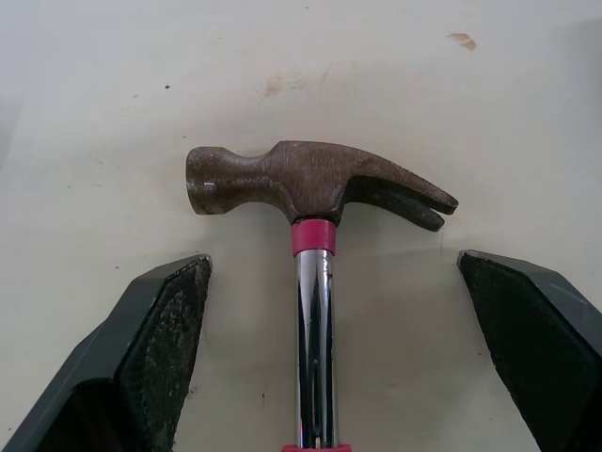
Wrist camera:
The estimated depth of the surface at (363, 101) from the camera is 13cm.
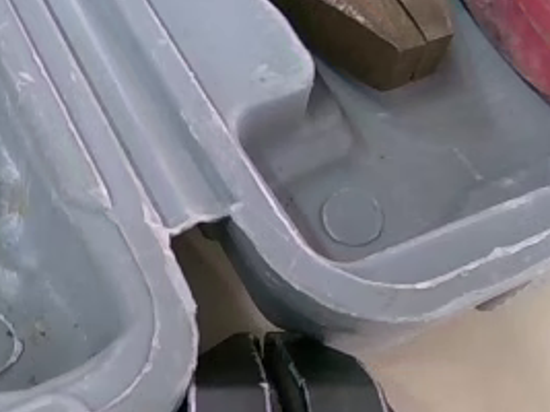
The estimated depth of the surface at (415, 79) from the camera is 11cm.
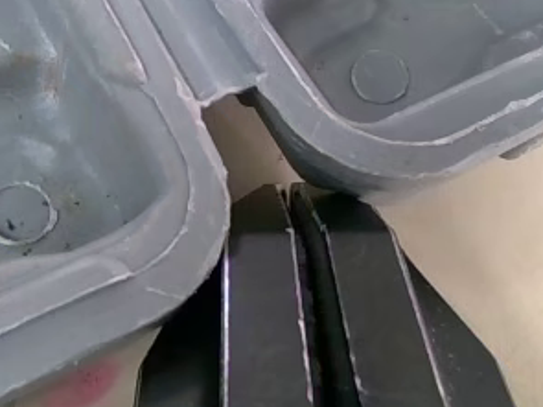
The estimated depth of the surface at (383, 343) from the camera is 6cm.
